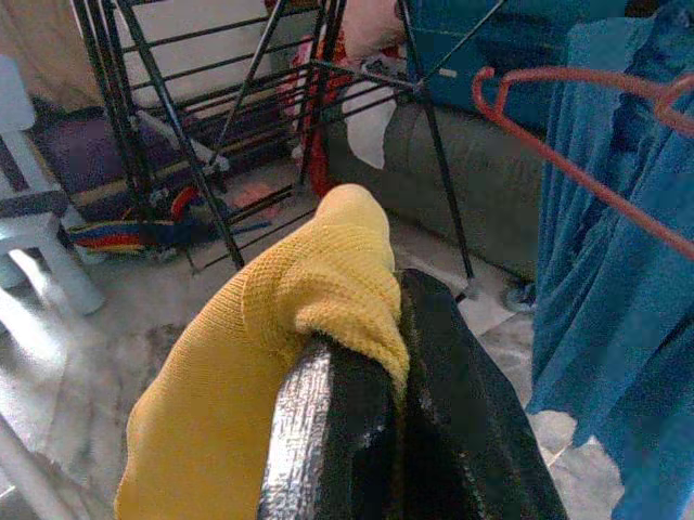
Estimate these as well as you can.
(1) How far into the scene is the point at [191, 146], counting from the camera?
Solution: Roughly 71.1cm.
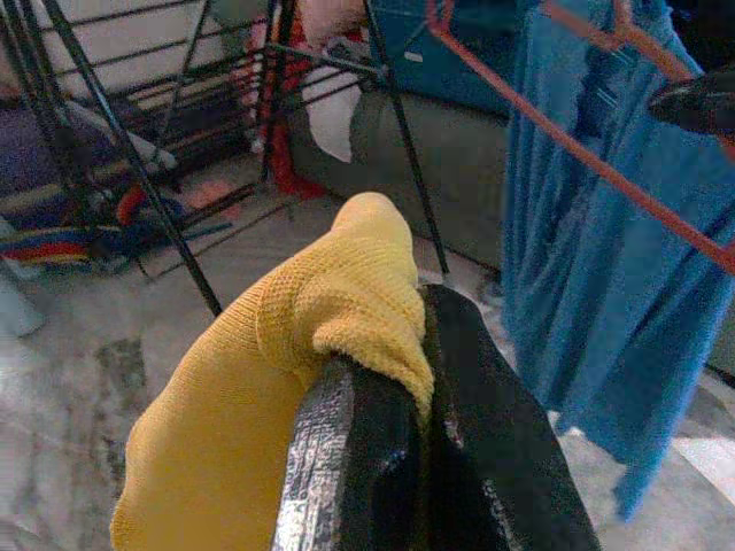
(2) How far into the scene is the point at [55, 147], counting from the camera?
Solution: Roughly 88.8cm.
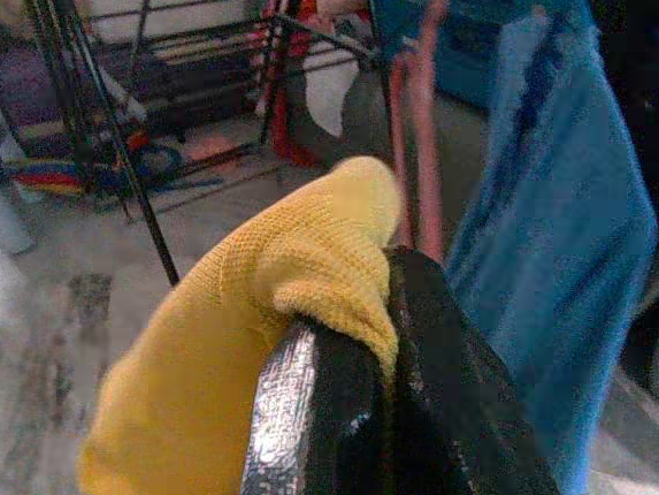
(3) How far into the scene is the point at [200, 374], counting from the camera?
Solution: Roughly 9.9cm.
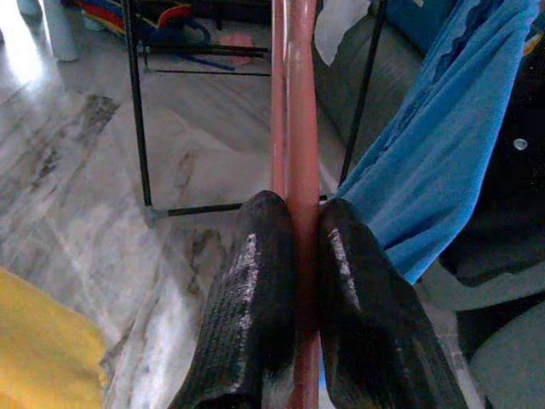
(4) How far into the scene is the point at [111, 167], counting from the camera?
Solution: Roughly 96.0cm.
